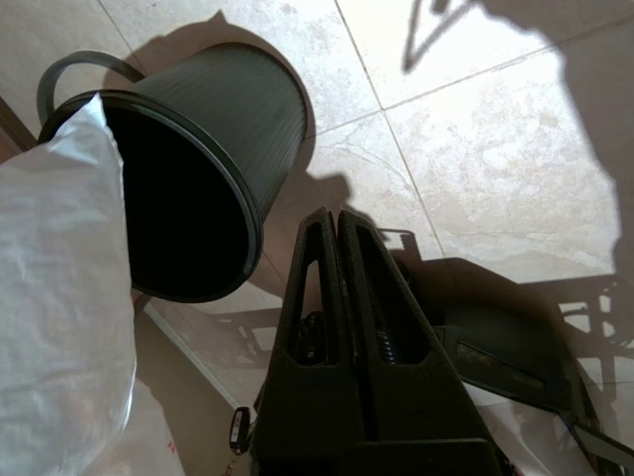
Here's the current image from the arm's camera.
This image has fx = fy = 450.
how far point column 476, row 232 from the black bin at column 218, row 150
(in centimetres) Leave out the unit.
44.6
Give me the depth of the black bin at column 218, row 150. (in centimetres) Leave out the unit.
40.6
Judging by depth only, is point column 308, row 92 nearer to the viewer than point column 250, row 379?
yes
